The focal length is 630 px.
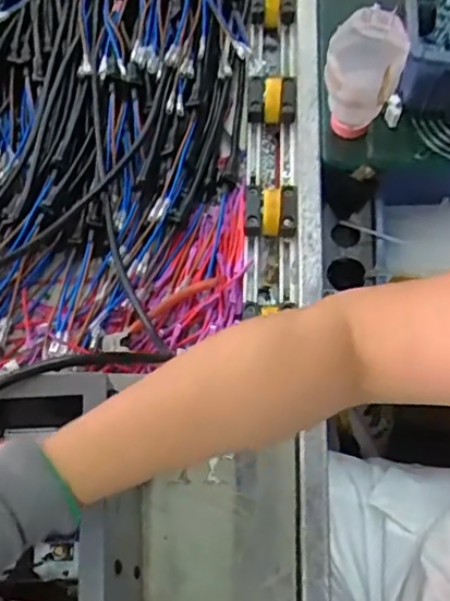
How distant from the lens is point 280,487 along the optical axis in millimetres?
507

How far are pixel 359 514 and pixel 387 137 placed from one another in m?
0.380

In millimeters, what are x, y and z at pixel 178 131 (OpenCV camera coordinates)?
(-54, -187, 730)

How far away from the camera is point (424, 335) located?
32.7 centimetres

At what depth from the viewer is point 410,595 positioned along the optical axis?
20.13 inches

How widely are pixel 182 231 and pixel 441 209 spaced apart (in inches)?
11.25

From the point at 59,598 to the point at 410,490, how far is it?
0.378 metres

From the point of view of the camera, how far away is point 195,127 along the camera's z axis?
73.3 centimetres

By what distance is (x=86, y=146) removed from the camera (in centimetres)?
73.7

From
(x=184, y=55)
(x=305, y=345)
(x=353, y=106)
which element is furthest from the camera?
(x=184, y=55)

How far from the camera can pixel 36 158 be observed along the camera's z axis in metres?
0.739

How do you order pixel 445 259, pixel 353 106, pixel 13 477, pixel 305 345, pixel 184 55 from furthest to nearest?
pixel 184 55, pixel 445 259, pixel 353 106, pixel 305 345, pixel 13 477

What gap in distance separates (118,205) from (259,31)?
29.0 centimetres

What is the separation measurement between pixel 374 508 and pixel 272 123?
0.434m

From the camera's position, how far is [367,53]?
1.979ft

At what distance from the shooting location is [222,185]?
70.5cm

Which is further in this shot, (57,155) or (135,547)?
(57,155)

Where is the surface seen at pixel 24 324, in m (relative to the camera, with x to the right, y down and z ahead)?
(-0.211, 0.026, 0.651)

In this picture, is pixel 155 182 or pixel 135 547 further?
pixel 155 182

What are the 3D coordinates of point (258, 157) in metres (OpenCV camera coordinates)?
(0.036, -0.155, 0.718)

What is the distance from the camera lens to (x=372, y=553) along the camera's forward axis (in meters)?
0.581

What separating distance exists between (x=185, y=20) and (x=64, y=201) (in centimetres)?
28.2
